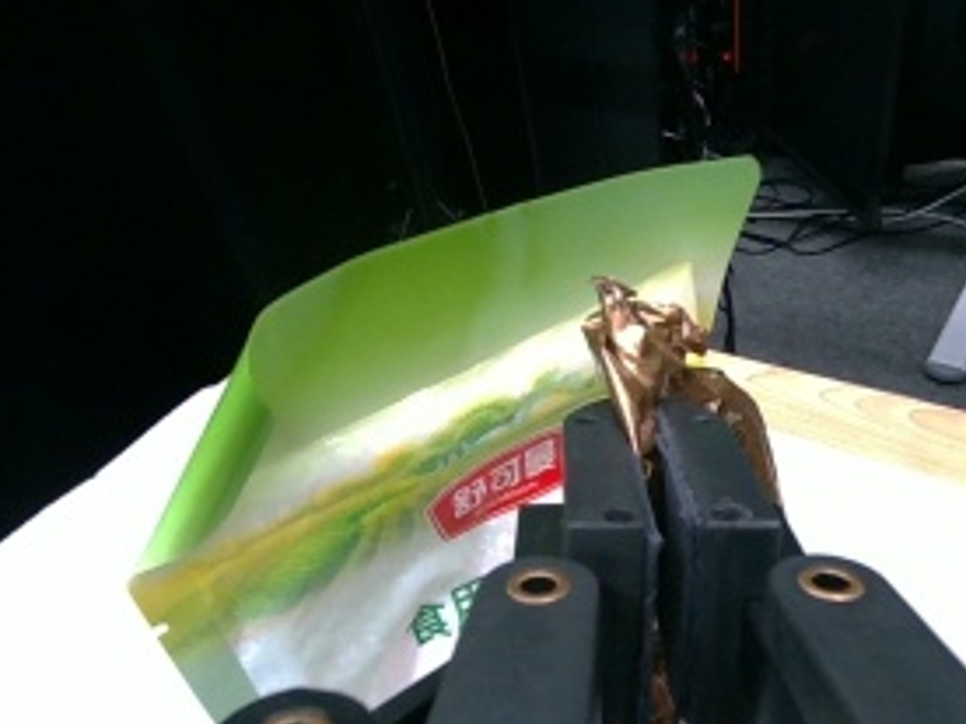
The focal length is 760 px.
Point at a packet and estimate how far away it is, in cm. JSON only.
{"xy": [379, 445], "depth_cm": 14.9}
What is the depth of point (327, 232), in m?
1.380
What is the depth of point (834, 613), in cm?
6.6
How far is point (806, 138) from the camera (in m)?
1.767
